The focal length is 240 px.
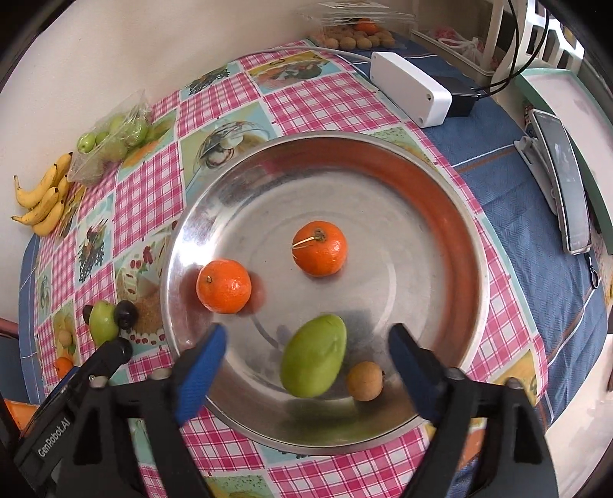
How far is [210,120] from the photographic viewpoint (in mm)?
243

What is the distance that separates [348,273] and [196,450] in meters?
0.205

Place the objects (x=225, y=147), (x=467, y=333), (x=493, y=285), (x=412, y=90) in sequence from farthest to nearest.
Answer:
(x=225, y=147)
(x=412, y=90)
(x=493, y=285)
(x=467, y=333)

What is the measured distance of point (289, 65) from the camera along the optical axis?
259 mm

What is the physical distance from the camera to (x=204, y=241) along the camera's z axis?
7.09 inches

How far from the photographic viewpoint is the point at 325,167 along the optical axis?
0.184m

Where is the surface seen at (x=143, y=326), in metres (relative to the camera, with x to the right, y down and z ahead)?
(-0.157, 0.061, 0.183)

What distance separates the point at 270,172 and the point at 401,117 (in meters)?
0.155

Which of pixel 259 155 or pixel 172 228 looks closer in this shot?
pixel 259 155

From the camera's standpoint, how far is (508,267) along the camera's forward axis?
0.473 ft

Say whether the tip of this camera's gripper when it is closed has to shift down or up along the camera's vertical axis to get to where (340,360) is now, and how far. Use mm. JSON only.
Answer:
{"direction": "down", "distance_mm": 18}

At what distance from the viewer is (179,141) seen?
242 mm

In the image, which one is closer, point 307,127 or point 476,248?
point 476,248

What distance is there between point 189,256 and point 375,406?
17.5 centimetres

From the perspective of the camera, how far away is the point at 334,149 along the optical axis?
172 millimetres

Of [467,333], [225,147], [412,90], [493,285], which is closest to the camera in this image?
[467,333]

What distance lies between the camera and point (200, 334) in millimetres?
159

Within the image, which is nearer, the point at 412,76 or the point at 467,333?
the point at 467,333

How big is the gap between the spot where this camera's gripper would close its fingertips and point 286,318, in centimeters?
3.9

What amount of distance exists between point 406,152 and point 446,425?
0.552ft

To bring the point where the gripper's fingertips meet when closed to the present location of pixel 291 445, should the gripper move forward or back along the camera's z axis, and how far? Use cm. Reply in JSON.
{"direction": "back", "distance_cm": 1.8}

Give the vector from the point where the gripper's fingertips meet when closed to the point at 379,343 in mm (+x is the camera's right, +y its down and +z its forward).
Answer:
(50, 19, 21)

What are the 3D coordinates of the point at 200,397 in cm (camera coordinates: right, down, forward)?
(-4.0, 5.1, 7.3)

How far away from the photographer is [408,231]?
16.5cm

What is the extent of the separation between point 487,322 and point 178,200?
12.01 inches

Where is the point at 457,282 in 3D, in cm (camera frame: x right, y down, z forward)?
(10.5, 1.3, 13.7)

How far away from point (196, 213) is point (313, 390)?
15.3 cm
